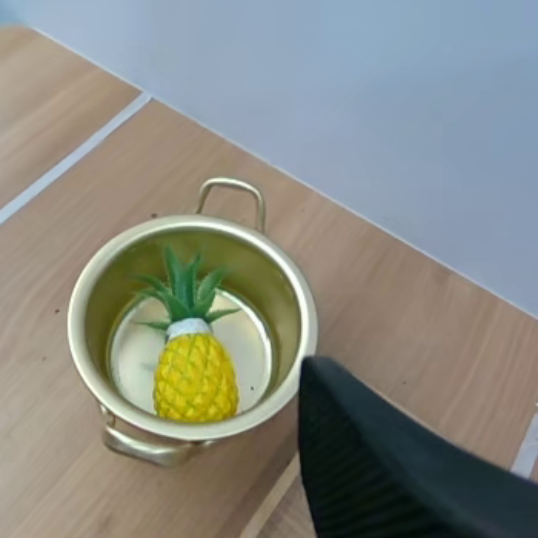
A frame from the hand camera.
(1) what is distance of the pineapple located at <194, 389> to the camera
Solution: Roughly 38.1 cm.
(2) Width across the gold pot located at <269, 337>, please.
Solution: Roughly 16.3 cm.
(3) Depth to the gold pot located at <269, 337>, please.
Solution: Roughly 45.4 cm.
